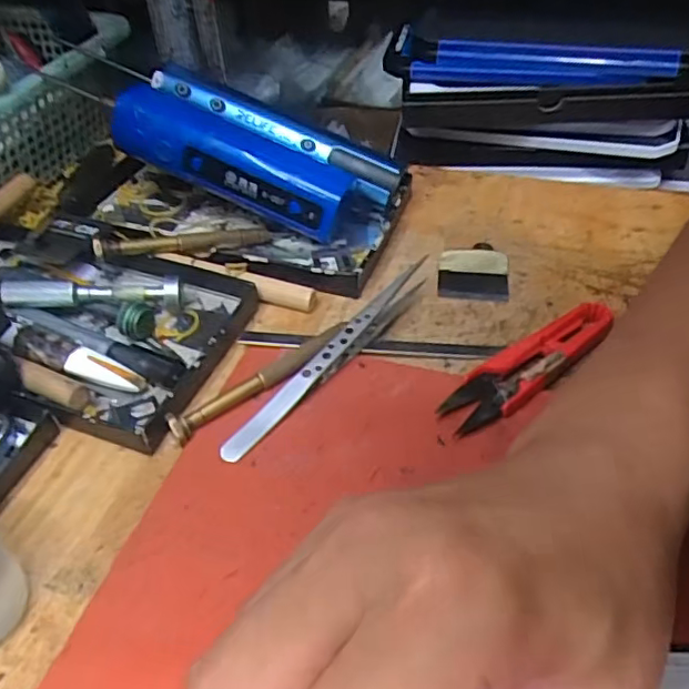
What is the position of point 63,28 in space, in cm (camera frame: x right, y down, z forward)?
(-18.9, -21.3, 42.9)

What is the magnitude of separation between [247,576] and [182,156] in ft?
0.709

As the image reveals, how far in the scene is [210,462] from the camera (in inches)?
9.83

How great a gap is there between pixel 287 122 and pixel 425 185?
0.094 meters

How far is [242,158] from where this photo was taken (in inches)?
12.92

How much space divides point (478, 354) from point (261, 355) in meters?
0.099

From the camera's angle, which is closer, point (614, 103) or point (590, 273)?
point (590, 273)

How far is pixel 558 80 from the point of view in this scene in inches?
14.76

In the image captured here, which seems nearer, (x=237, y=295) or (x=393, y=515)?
(x=393, y=515)

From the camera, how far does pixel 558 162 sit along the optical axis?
1.353 feet

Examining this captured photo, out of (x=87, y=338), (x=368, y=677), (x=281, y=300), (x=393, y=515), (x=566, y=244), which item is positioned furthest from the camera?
(x=566, y=244)

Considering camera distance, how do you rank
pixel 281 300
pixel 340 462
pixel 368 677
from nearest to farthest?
pixel 368 677
pixel 340 462
pixel 281 300

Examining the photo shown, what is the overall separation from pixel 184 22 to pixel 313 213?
0.457 feet

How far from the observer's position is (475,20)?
0.410 m

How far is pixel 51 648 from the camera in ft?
0.676

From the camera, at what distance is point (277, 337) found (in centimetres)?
29.4

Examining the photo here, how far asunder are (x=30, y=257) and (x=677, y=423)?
0.303 m

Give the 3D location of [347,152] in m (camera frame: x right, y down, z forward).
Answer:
(0.002, -0.107, 0.356)

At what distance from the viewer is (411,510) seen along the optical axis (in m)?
0.151

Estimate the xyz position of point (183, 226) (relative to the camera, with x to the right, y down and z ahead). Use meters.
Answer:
(-0.090, -0.066, 0.358)

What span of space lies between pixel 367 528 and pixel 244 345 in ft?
0.519

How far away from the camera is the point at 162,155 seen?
335mm

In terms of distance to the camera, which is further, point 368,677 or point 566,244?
point 566,244
